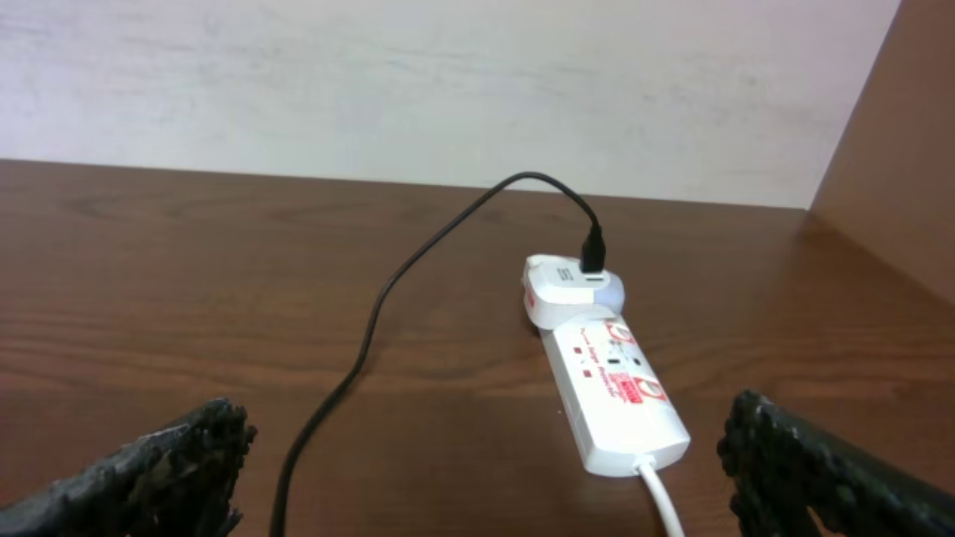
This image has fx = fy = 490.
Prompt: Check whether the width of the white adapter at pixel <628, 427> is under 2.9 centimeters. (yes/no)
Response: No.

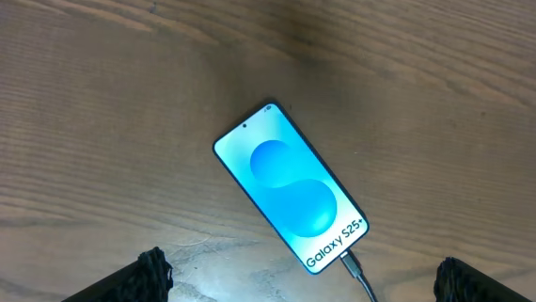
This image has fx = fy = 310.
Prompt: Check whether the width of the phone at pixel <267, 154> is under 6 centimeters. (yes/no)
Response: No.

